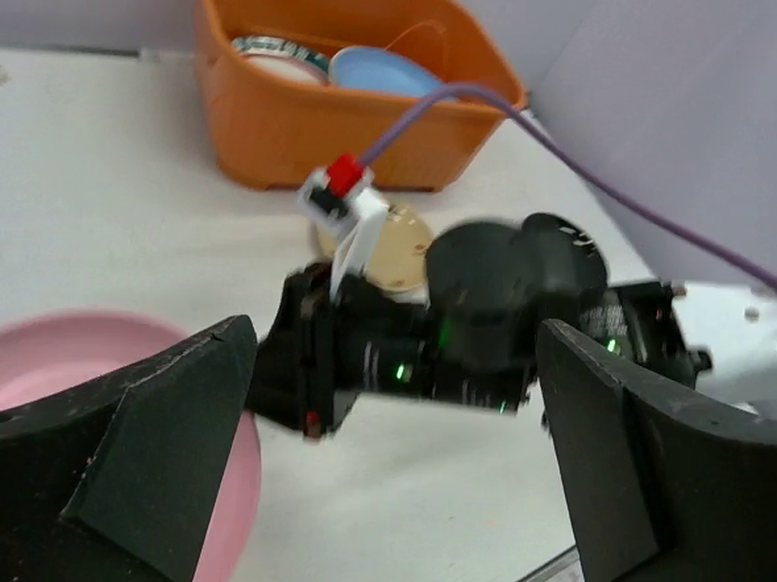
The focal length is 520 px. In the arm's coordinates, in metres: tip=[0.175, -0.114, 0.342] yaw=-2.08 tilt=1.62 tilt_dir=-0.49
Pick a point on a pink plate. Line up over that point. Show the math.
Pink plate: pixel (54, 361)
Going straight down, the gripper lands at: (234, 545)
Error right in the image: about -0.151 m
Error up in the image: about 0.112 m
Image right, in the arm's axes = (cos(yaw), sin(yaw)) = (cos(-2.08), sin(-2.08)) = (-0.487, -0.873)
Image up, in the arm's axes = (-sin(yaw), cos(yaw)) = (0.873, -0.487)
Move = error right * image right + error up * image up = -0.151 * (-0.487, -0.873) + 0.112 * (0.873, -0.487) = (0.171, 0.077) m
New position = tip + move = (0.175, -0.114) + (0.171, 0.077) = (0.346, -0.037) m
Length of the move = sqrt(0.171^2 + 0.077^2) = 0.188 m
Lined up before the move (within 0.02 m)? 0.188 >= 0.02, so no
